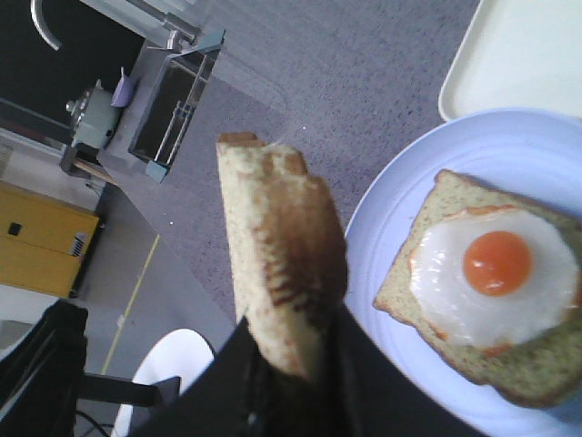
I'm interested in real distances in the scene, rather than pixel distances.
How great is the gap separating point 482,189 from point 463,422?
24.8 cm

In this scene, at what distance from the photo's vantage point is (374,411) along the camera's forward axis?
0.218ft

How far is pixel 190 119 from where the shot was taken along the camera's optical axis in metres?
0.939

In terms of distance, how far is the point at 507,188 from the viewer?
0.297 metres

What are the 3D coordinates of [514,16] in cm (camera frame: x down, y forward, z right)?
(-14.8, 35.1, 17.5)

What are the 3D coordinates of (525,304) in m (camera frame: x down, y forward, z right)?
(0.048, 0.226, 0.119)

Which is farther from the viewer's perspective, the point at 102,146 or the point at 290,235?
the point at 102,146

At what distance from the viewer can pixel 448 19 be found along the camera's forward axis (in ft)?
1.350

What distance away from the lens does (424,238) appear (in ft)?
0.971

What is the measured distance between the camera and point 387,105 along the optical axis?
0.433 m

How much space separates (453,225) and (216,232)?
0.402 metres

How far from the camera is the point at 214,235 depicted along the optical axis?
2.073ft

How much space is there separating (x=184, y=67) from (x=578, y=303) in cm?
109.8

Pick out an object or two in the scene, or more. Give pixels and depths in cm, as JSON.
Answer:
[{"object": "open-faced sandwich", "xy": [491, 287], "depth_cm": 24.1}, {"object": "bread", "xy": [281, 264], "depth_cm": 7.7}]

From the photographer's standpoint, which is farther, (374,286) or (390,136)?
(390,136)

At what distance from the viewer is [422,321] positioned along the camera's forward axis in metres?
0.280

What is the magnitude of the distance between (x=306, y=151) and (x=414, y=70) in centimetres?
15.3

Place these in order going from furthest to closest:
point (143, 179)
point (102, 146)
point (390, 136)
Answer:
1. point (102, 146)
2. point (143, 179)
3. point (390, 136)
